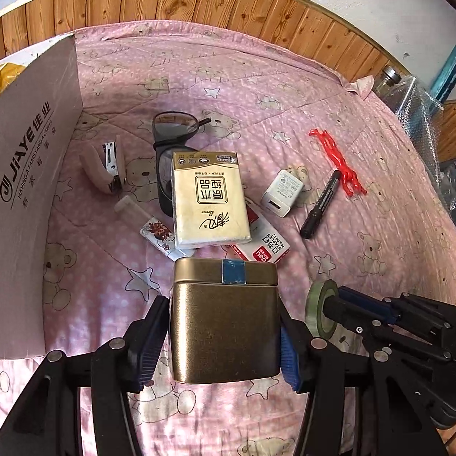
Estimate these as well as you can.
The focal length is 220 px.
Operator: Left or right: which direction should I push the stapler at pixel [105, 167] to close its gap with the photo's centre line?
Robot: right
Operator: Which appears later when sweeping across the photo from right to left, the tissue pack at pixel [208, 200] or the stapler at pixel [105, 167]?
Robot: the stapler
